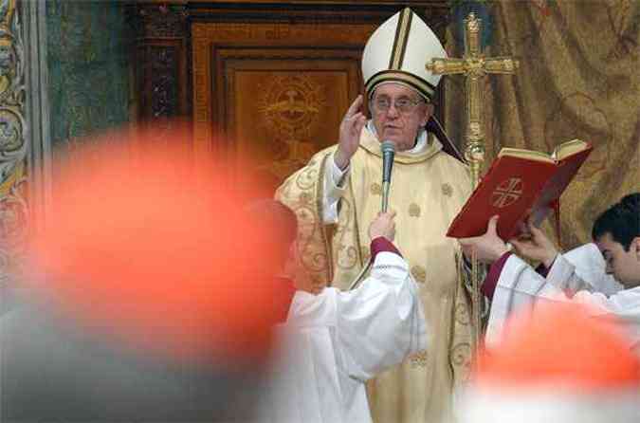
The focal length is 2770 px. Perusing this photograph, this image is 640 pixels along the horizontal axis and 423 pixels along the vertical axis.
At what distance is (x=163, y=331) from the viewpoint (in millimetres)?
4887

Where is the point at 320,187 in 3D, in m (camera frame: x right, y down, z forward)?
(0.00, -0.09, 10.84)

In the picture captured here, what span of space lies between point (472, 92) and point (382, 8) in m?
5.93

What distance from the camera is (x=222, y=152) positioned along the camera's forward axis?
1623 centimetres

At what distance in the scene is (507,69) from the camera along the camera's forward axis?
35.0 ft

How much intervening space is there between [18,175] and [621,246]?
3100 millimetres

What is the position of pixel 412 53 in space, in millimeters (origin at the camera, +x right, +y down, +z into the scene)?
(382, -650, 11414)

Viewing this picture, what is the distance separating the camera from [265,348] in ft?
19.6

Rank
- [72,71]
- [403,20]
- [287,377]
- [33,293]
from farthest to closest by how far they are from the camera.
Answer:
[72,71] > [403,20] > [287,377] > [33,293]

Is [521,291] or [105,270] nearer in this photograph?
[105,270]

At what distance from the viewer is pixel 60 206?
592 cm

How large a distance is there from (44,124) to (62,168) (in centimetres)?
88

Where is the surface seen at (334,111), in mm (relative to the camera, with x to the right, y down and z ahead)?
(85, -597, 16547)

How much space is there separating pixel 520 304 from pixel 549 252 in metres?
0.37

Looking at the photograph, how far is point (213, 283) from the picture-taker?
5.07 m

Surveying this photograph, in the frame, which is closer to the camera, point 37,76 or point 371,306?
point 371,306

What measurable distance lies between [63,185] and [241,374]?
274 inches

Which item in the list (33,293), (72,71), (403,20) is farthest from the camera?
(72,71)

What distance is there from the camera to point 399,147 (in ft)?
37.6

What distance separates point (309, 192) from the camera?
1087 centimetres

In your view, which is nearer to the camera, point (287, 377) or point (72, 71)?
point (287, 377)

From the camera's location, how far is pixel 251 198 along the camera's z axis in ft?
53.1

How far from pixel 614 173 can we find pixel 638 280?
641 cm
